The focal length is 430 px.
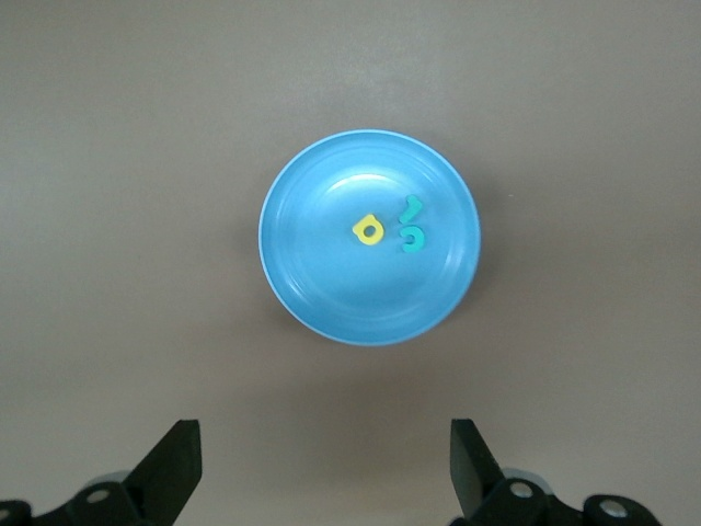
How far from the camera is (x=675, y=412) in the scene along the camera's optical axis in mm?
435

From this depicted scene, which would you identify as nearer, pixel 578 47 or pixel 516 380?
pixel 578 47

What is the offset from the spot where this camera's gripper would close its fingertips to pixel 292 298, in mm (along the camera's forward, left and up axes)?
(240, 48, 33)

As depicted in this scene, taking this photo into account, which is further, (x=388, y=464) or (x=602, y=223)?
(x=388, y=464)

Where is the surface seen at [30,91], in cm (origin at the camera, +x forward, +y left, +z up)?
(38.2, 29.3, 16.0)

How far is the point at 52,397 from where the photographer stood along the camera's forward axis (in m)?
0.47

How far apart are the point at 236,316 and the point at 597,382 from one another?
375 millimetres

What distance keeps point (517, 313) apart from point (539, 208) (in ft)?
0.34

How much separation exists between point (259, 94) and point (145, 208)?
154 millimetres

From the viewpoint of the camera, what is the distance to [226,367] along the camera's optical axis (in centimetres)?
44.7

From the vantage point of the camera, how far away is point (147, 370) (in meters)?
0.45

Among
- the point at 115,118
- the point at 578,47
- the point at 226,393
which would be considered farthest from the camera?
the point at 226,393

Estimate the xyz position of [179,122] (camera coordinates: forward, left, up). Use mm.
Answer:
(382, 158, 132)

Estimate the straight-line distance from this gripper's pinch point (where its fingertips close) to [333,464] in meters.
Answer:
0.35

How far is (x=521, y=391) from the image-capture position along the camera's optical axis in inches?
17.19

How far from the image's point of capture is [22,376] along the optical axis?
1.519 feet

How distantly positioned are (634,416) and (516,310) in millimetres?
178

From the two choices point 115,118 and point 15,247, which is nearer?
point 115,118

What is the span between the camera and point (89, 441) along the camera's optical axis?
1.582 feet

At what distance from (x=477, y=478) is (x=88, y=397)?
48.8 centimetres

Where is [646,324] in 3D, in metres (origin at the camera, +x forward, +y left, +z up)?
(0.411, -0.286, -0.056)

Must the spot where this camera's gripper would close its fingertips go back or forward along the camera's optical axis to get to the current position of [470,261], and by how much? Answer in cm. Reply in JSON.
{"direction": "forward", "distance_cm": 21.5}

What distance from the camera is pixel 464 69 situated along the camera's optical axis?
1.175ft

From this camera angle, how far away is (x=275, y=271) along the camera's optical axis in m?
0.40

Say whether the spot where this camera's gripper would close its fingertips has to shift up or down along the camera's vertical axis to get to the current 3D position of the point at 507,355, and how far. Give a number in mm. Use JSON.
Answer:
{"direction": "down", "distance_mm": 26}

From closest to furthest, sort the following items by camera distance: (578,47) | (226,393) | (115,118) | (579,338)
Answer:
(578,47) → (115,118) → (579,338) → (226,393)

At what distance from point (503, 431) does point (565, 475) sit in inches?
3.60
